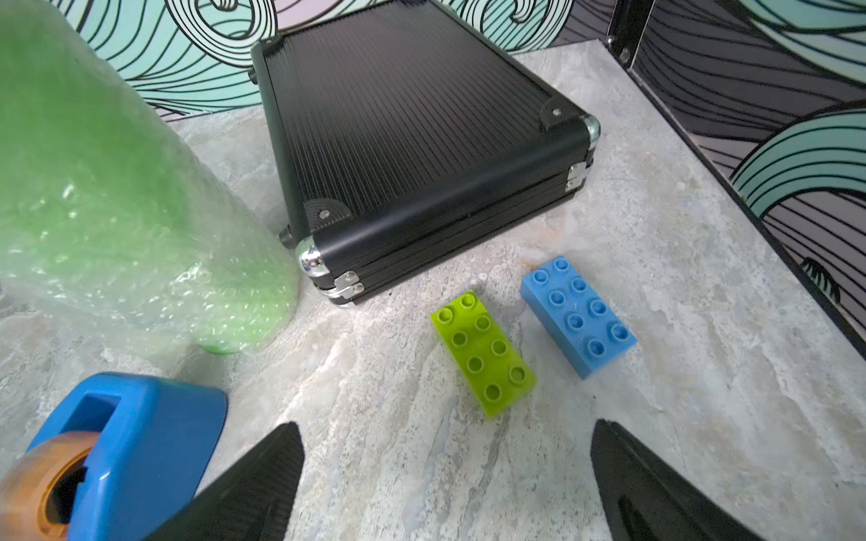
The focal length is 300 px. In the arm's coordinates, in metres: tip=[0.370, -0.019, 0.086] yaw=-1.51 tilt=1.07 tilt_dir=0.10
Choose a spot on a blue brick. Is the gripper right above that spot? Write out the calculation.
Blue brick: at (578, 316)
Where the gripper would land: (453, 462)
Error right in the image ≈ 0.076 m
Error up in the image ≈ 0.067 m
Image right, in the arm's axes = (cos(yaw), sin(yaw)) = (cos(-1.51), sin(-1.51)) = (0.061, -0.998)
Image up, in the arm's axes = (-sin(yaw), cos(yaw)) = (0.998, 0.061)
Move = error right * image right + error up * image up = 0.076 * (0.061, -0.998) + 0.067 * (0.998, 0.061) = (0.072, -0.072) m
Goal = tip + move = (0.370, -0.019) + (0.072, -0.072) = (0.442, -0.091) m
Distance to move = sqrt(0.072^2 + (-0.072)^2) = 0.102 m
Lined up (within 0.02 m)? 0.102 >= 0.02, so no
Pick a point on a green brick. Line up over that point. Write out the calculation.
Green brick: at (482, 351)
Where the gripper would land: (453, 462)
Error right in the image ≈ 0.019 m
Error up in the image ≈ 0.051 m
Image right, in the arm's axes = (cos(yaw), sin(yaw)) = (cos(-1.51), sin(-1.51)) = (0.061, -0.998)
Image up, in the arm's axes = (-sin(yaw), cos(yaw)) = (0.998, 0.061)
Move = error right * image right + error up * image up = 0.019 * (0.061, -0.998) + 0.051 * (0.998, 0.061) = (0.052, -0.016) m
Goal = tip + move = (0.370, -0.019) + (0.052, -0.016) = (0.422, -0.035) m
Distance to move = sqrt(0.052^2 + (-0.016)^2) = 0.054 m
Lined up before the move (within 0.02 m)? 0.054 >= 0.02, so no
